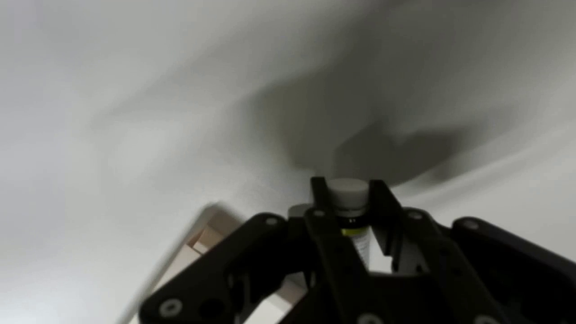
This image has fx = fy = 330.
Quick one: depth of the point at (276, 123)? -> 7.0 in
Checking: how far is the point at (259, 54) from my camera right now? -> 6.6 in
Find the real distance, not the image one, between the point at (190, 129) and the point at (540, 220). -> 8.0 in
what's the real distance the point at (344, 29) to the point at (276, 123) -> 2.3 in
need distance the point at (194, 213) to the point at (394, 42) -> 5.6 in
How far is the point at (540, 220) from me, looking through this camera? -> 7.4 in
